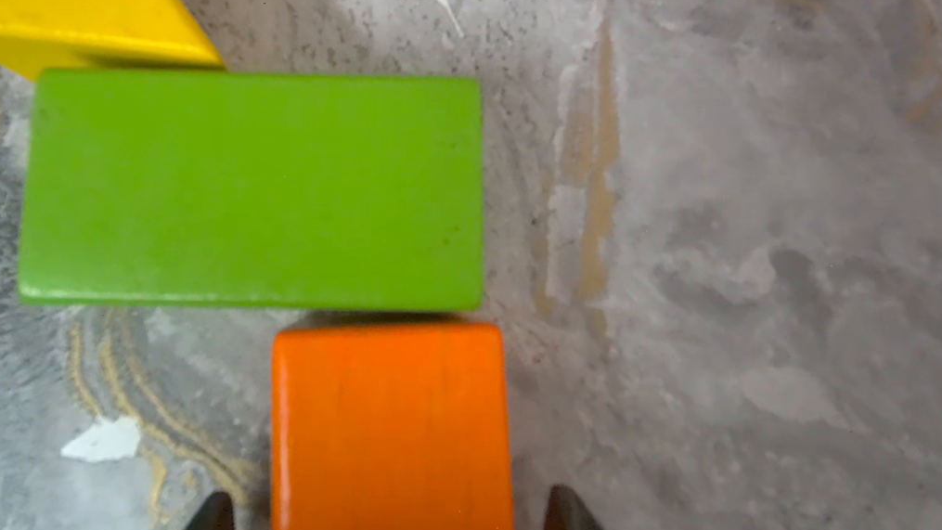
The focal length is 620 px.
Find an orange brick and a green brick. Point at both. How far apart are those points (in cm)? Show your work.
Orange brick: pixel (390, 456), depth ≈ 7.8 cm
Green brick: pixel (217, 189), depth ≈ 8.3 cm
Offset in the image plane ≈ 3.9 cm
Depth offset = 8.3 − 7.8 = 0.5 cm
Distance = √(offset in the image plane² + depth offset²) = √(3.9² + 0.5²) = 3.9 cm
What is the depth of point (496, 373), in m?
0.080
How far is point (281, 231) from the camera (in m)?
0.082
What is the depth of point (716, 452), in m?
0.106
